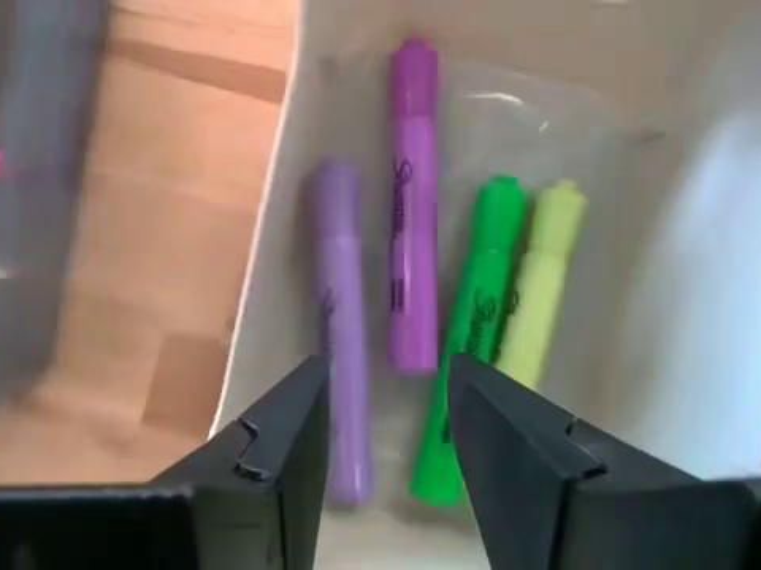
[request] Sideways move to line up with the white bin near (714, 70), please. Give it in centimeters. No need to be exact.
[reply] 10 centimetres right
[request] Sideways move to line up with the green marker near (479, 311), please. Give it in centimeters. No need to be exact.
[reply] 4 centimetres right
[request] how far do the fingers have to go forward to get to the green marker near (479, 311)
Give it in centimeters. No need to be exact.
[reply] 7 centimetres
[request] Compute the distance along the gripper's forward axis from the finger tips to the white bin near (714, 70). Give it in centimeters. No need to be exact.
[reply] 8 centimetres
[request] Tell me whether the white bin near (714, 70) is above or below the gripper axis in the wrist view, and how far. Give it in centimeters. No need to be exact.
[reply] 6 centimetres up
